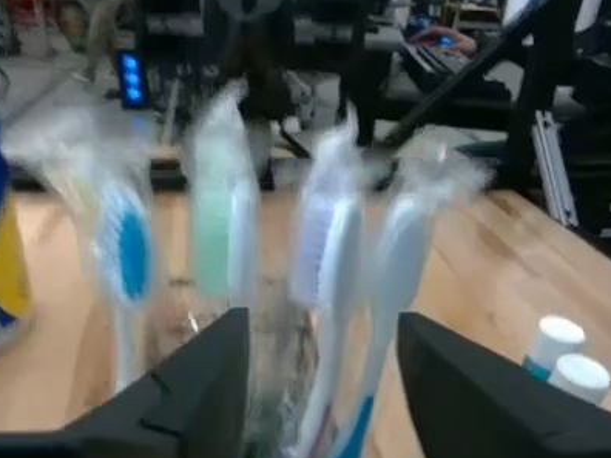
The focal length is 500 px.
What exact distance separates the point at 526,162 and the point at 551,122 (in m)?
0.06

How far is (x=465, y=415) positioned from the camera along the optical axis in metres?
0.08

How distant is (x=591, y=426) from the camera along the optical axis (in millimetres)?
61

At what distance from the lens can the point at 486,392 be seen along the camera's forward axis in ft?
0.23

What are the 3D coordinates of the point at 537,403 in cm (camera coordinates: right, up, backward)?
(3.1, -2.3, -6.7)

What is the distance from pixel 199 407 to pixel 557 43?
0.67 metres

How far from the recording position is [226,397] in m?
0.08

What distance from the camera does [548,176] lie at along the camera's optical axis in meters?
0.66

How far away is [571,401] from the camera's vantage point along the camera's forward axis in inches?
2.68

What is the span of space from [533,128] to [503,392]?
66.6cm

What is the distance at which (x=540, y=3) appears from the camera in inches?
23.30

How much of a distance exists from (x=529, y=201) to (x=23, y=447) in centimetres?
76.5

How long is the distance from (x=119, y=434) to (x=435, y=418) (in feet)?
0.18

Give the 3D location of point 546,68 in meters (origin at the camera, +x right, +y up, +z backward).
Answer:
(0.291, 0.194, -0.623)

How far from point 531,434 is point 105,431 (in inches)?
1.99

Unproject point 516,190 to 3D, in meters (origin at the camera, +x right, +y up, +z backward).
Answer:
(0.297, 0.054, -0.724)

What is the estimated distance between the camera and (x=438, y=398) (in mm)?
85

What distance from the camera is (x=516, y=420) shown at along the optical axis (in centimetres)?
6.4
